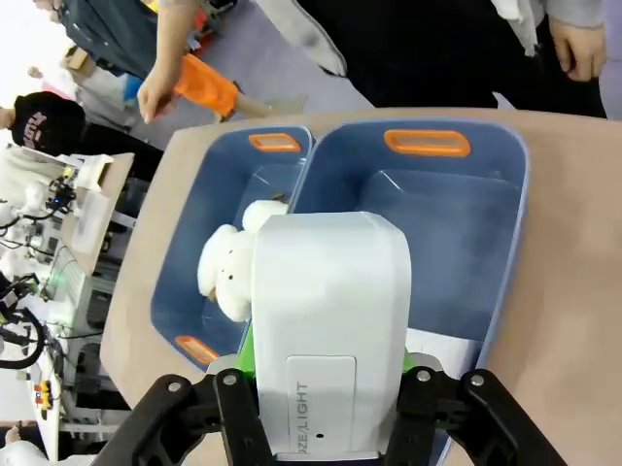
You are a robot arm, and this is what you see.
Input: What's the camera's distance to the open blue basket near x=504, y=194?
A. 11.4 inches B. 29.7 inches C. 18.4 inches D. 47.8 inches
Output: A
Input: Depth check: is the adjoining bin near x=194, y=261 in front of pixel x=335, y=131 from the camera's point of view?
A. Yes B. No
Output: B
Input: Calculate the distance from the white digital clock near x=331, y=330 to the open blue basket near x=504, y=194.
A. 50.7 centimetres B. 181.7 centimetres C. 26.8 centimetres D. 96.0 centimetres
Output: C
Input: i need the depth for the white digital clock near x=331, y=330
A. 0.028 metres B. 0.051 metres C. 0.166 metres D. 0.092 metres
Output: D
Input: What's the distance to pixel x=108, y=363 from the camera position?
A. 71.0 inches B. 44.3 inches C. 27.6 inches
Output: C
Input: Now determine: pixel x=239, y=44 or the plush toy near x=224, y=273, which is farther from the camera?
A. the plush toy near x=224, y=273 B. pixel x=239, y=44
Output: B
